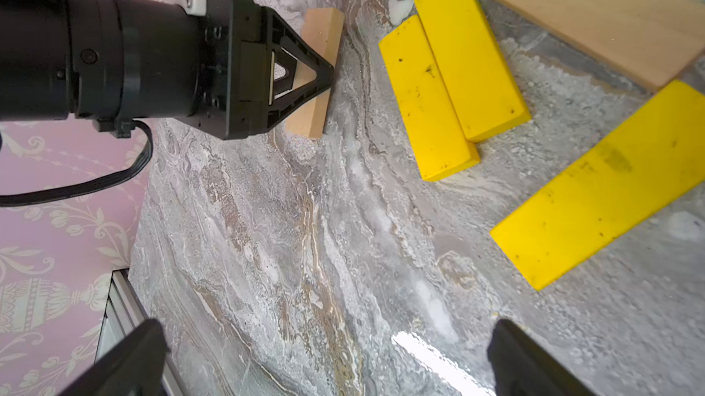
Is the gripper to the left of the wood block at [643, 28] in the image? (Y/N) Y.
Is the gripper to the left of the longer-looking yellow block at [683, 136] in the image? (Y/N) Y.
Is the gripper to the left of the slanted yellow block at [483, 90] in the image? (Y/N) Y.
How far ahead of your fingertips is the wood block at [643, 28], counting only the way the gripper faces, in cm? 7.7
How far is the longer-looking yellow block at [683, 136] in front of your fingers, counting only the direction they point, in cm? 4.9
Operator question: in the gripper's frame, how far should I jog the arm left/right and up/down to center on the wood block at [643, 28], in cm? right: 12.6, up: 6.8
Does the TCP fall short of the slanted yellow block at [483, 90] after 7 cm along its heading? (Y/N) Y.
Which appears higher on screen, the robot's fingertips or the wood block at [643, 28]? The wood block at [643, 28].
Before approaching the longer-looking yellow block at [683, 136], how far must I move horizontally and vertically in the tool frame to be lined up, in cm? right: 13.0, up: 3.7
